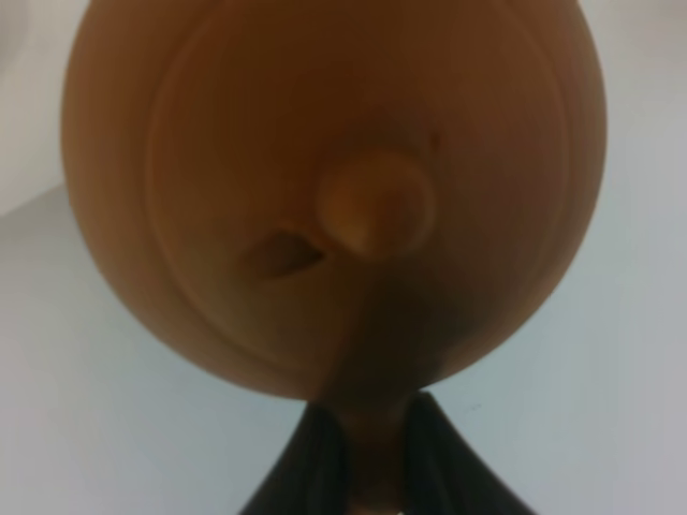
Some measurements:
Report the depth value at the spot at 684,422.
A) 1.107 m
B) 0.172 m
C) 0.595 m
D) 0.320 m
D)
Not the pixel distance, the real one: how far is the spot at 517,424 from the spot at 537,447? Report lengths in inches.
0.6 in.
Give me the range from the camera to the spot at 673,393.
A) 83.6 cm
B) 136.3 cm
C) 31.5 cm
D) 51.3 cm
C)
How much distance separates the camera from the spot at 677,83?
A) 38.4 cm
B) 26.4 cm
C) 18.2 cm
B)
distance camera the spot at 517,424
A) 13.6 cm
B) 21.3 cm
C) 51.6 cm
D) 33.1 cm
D)
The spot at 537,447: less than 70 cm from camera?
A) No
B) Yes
B)
